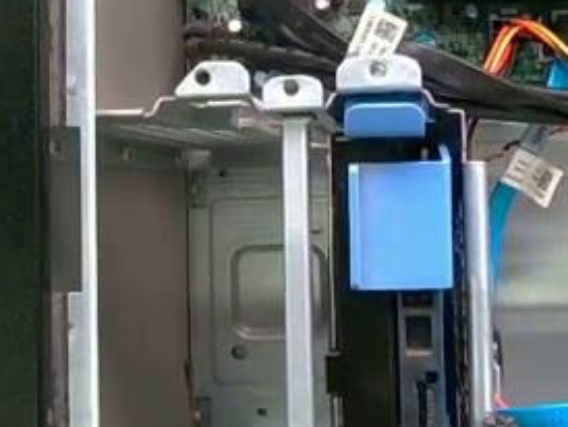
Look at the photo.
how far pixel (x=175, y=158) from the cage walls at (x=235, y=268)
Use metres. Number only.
0.050
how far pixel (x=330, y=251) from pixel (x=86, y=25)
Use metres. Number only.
0.067
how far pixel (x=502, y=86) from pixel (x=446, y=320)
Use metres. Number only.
0.092
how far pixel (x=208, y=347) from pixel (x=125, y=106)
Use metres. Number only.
0.124
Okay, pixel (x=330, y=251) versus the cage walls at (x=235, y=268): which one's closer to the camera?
pixel (x=330, y=251)
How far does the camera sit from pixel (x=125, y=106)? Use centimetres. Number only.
23.6
